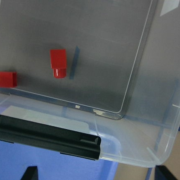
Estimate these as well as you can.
(1) Operator check: the blue tray seen at (2,173) left or right of TCP?
Solution: Left.
(2) For this image, determine the depth of the blue tray seen at (2,173). [meters]
Solution: Roughly 0.454 m.
(3) Work out whether, in its camera frame, the gripper shifts up or down to point straight at the blue tray seen at (2,173).
Solution: Down.
